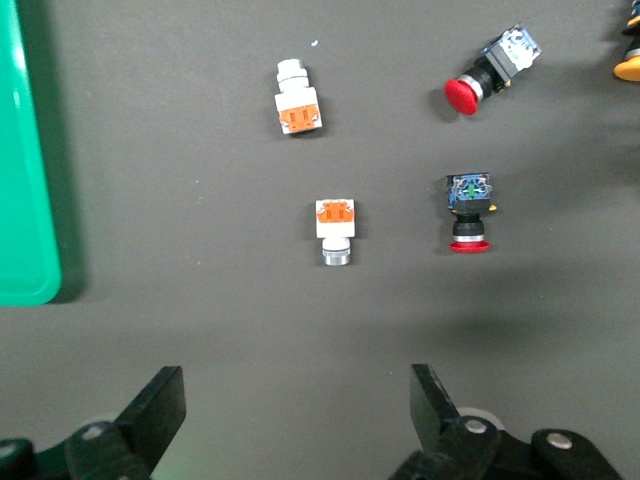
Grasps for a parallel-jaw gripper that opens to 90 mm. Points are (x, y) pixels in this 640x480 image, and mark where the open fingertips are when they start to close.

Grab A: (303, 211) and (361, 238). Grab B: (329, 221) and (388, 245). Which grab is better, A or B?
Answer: A

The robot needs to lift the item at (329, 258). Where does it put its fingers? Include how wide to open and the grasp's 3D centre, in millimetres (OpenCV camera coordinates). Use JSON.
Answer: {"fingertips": [[308, 231], [364, 229]], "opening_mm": 56, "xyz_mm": [13, -14, 394]}

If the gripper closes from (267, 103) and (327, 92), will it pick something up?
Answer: Yes

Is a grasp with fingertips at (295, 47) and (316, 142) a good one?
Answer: Yes

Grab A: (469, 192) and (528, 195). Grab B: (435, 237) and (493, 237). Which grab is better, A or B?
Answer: B

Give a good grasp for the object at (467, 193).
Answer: [[436, 212], [498, 208]]

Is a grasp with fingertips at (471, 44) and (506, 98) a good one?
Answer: Yes

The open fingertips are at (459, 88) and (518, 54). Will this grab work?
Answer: No

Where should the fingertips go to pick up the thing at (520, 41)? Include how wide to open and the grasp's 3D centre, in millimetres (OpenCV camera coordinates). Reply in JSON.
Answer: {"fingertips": [[466, 47], [506, 98]], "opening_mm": 60, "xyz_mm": [152, -158, 356]}

